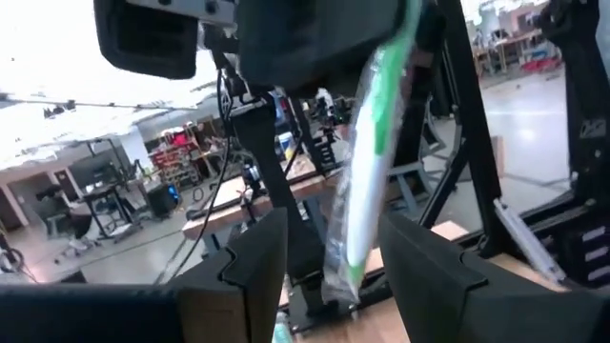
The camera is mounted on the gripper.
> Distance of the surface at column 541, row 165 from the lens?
291 cm or so.
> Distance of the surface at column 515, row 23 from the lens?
488 cm or so.
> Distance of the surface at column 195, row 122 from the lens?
500 cm or so.
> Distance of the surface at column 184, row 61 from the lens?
15 cm or so.
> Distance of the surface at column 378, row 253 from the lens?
72 cm or so.
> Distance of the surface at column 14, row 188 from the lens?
467 cm or so.
